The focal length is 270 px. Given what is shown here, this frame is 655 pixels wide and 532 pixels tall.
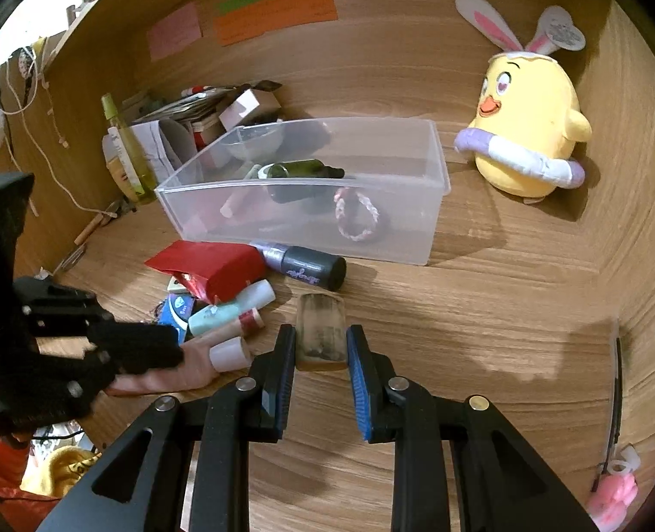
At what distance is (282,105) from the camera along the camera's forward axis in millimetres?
383

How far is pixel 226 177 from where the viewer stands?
0.316 meters

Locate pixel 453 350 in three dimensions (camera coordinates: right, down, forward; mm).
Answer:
(83, 55, 154)

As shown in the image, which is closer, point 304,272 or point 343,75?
point 304,272

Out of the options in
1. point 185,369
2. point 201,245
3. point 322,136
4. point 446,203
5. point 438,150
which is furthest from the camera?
point 322,136

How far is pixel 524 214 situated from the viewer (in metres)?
0.234

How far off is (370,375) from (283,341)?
0.040 meters

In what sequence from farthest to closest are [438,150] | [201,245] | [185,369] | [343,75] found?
1. [343,75]
2. [201,245]
3. [438,150]
4. [185,369]

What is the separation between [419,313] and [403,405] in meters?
0.116

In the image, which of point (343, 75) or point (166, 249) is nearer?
point (166, 249)

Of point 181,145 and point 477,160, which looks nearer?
point 477,160

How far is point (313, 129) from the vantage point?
29.5 centimetres

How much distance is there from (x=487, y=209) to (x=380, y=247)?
5.78 inches

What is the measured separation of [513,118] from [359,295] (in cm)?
22.9

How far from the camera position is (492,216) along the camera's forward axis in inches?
9.38

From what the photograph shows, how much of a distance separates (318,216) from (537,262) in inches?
7.99

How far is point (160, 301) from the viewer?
220 millimetres

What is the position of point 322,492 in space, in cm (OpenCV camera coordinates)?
(-0.1, 12.2, 10.4)

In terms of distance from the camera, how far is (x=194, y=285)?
0.628 ft

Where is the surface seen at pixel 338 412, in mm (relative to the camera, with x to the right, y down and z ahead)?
(7, 85, 139)

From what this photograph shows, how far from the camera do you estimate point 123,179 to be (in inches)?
14.08

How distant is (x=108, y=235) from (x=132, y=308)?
240 millimetres

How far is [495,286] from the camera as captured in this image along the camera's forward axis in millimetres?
181
